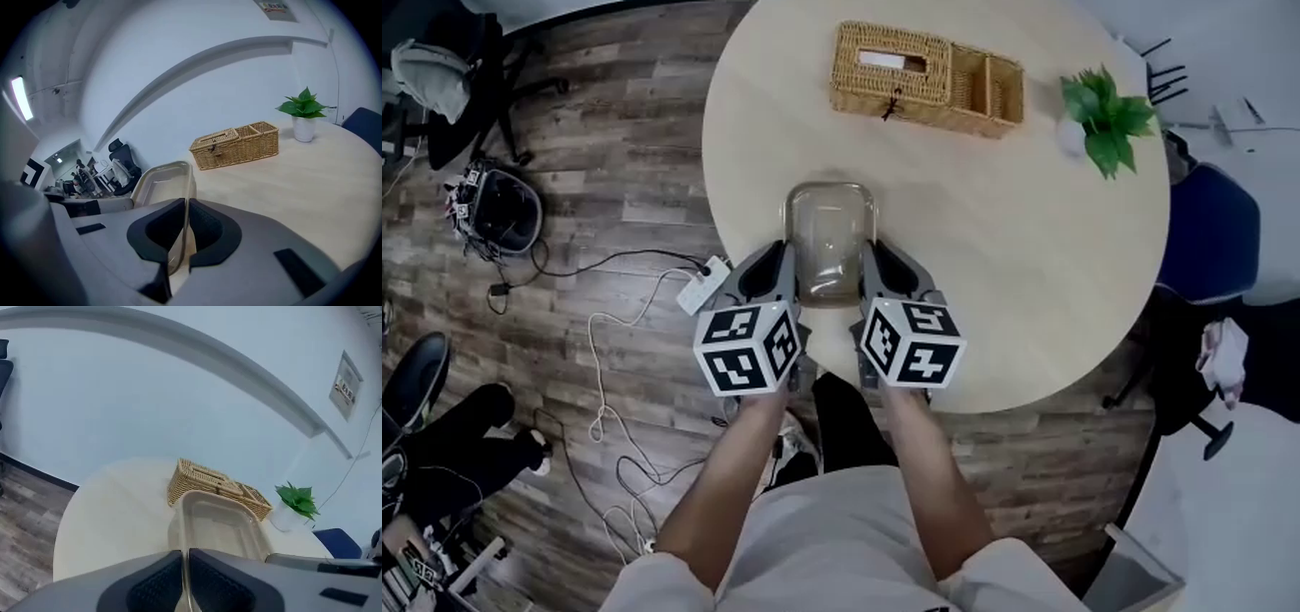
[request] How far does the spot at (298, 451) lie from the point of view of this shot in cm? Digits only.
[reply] 128.1
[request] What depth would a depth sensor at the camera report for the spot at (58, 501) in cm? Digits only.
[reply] 95.2
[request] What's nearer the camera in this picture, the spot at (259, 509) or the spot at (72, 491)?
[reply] spot at (259, 509)
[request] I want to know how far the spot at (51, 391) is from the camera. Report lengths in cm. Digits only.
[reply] 83.3
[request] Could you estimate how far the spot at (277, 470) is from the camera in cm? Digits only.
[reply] 132.2
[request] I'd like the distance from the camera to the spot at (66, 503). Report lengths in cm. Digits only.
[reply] 98.2
